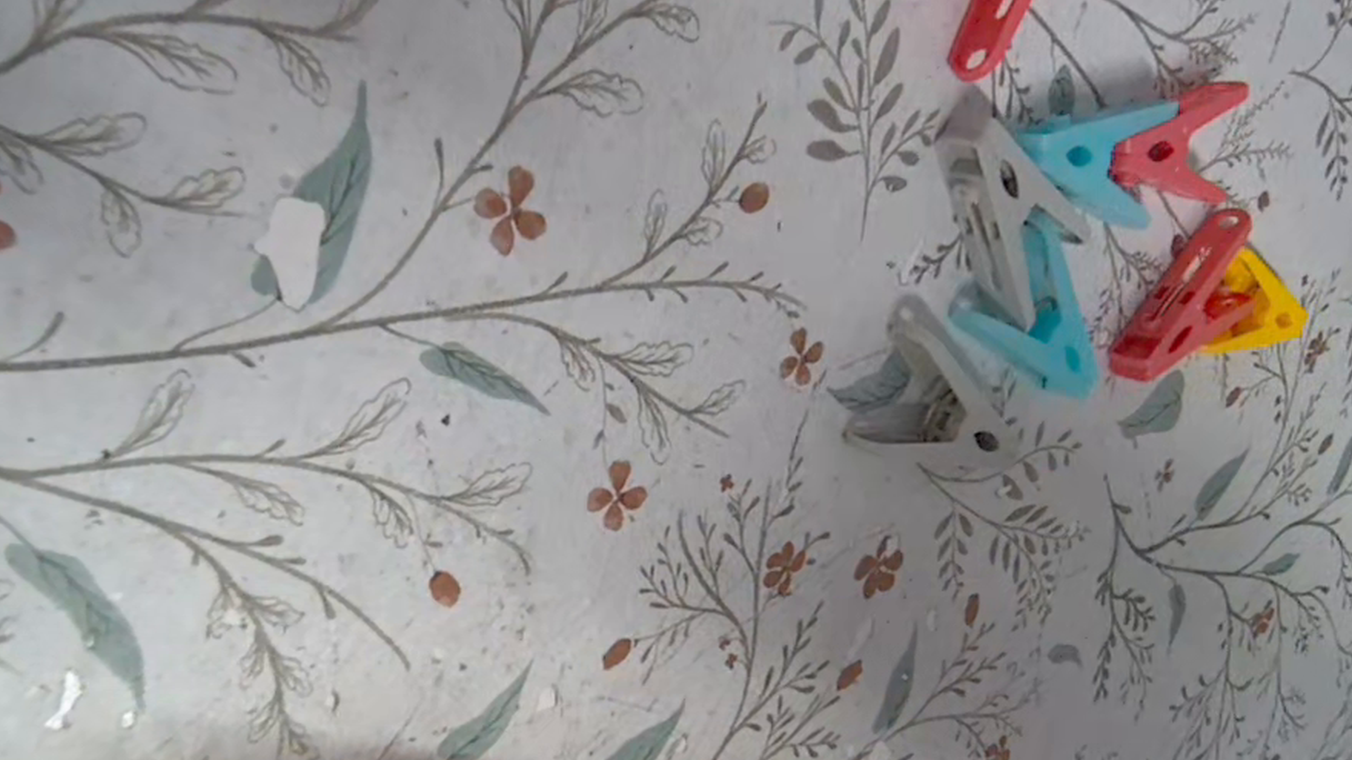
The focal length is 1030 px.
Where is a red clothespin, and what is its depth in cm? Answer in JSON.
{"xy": [1183, 315], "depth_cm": 29.3}
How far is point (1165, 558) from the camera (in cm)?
35.7
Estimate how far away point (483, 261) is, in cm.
18.6
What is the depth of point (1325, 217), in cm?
34.4
